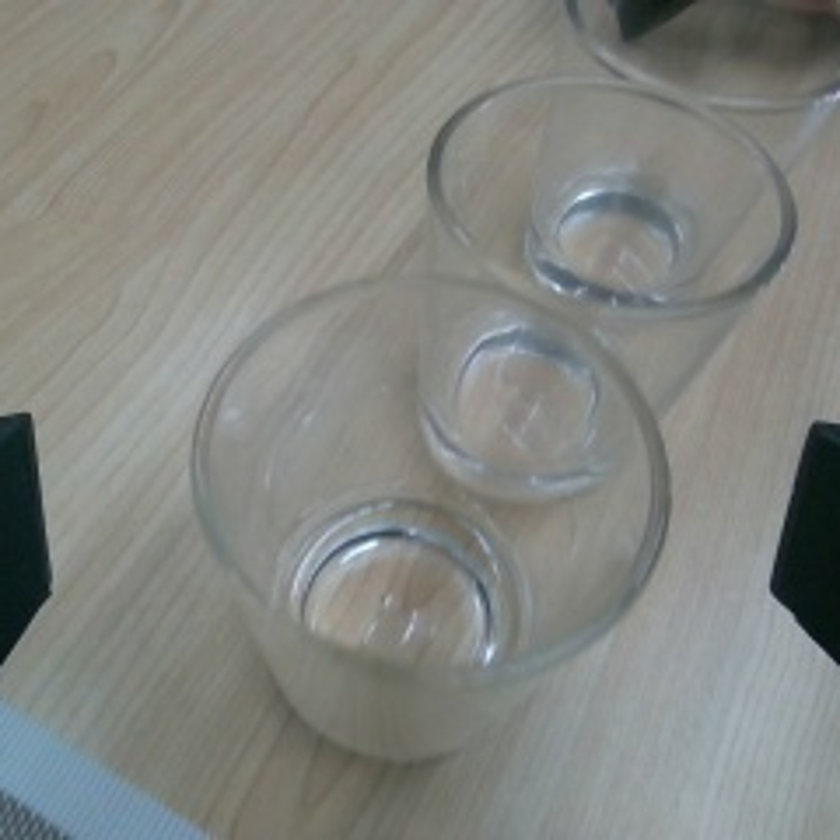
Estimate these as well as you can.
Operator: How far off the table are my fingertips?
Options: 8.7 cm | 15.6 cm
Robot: 8.7 cm
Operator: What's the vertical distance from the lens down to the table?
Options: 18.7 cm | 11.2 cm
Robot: 18.7 cm
